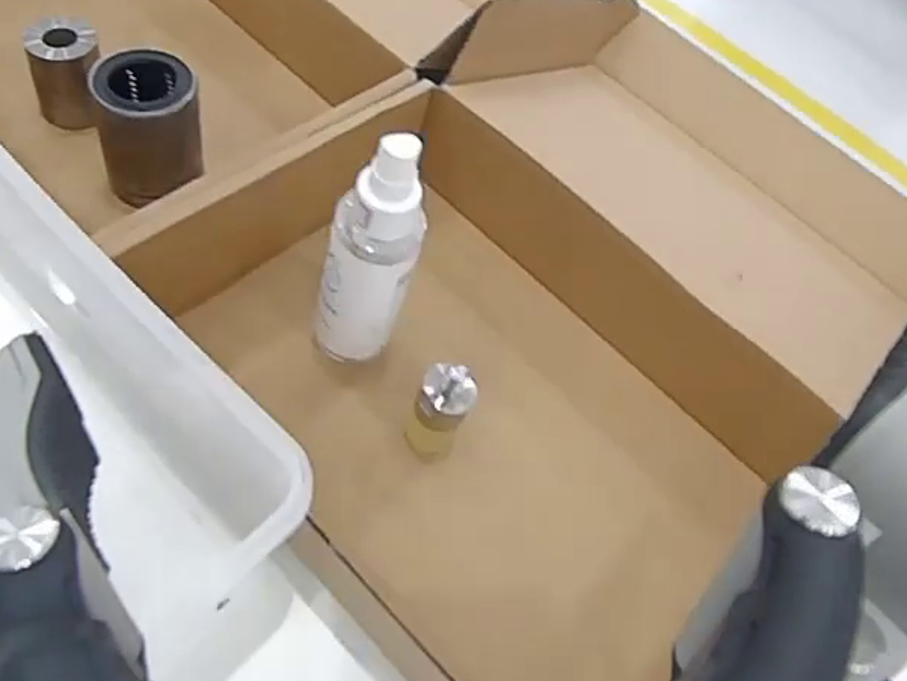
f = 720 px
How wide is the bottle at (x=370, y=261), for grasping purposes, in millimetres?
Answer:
39 millimetres
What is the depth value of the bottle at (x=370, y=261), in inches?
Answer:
12 inches
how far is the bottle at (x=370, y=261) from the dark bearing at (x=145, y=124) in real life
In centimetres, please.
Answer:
14 centimetres
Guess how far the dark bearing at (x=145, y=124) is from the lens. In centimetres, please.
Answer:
35 centimetres
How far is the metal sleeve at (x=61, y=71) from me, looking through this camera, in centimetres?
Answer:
38 centimetres
